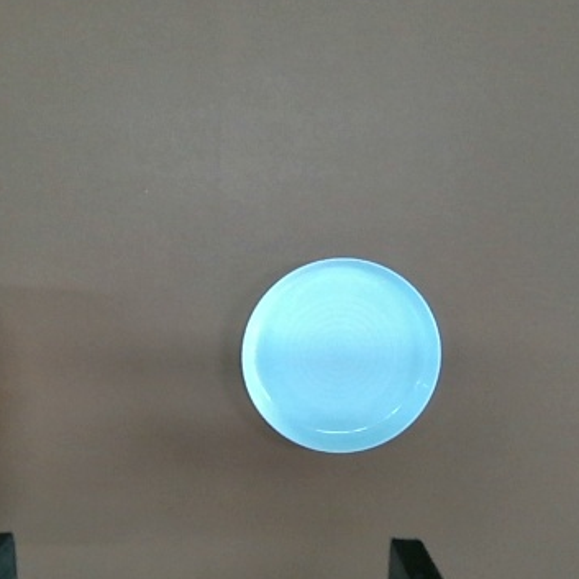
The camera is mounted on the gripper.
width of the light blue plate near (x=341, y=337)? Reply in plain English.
I'd say 18.6 cm.
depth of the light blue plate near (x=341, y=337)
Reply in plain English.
It's roughly 60.6 cm from the lens.
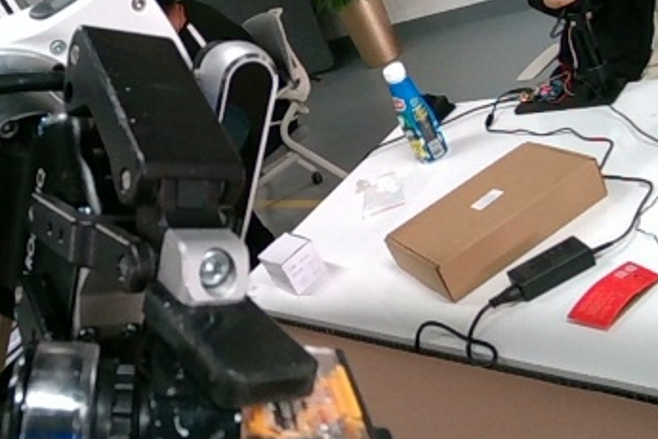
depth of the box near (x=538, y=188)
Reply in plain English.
It's roughly 106.6 cm from the lens.
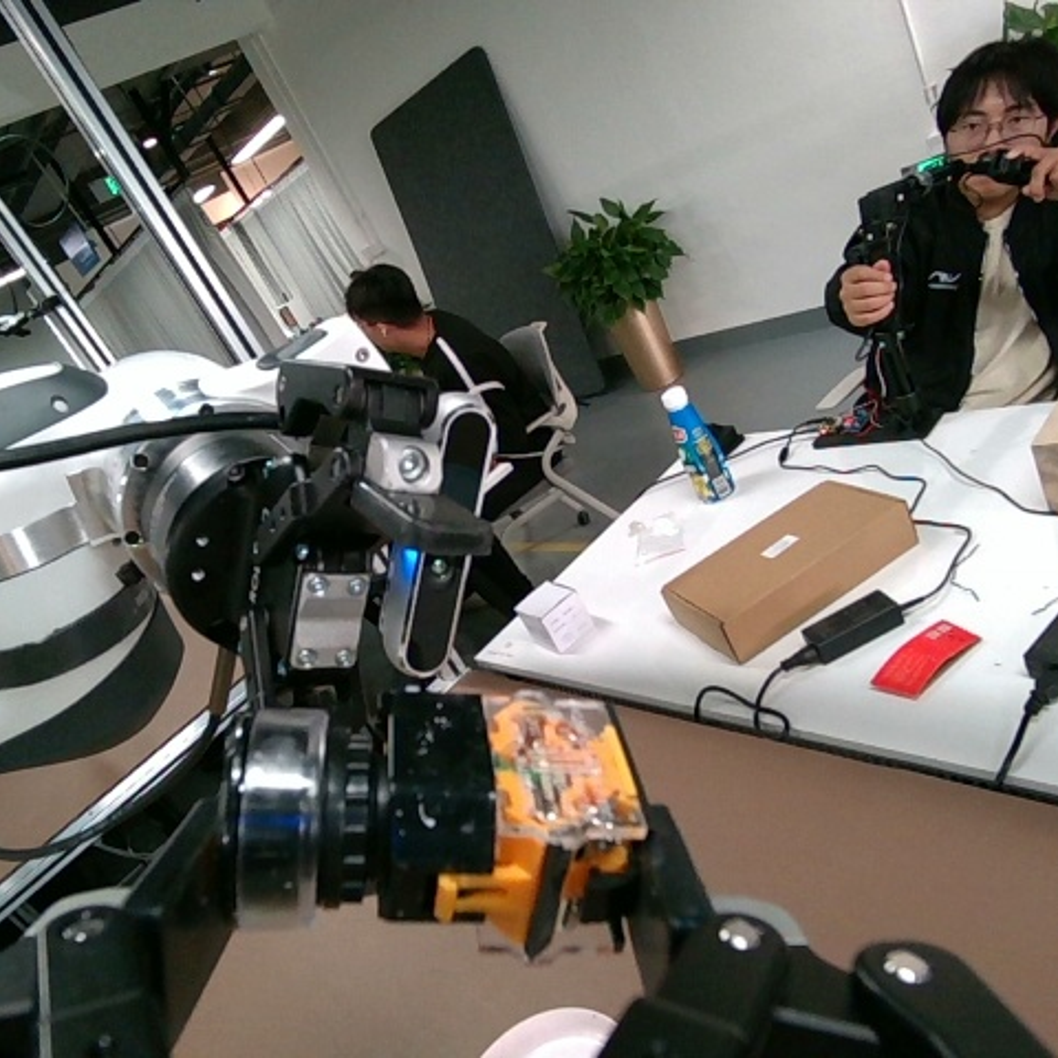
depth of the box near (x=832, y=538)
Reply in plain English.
It's roughly 106.7 cm from the lens.
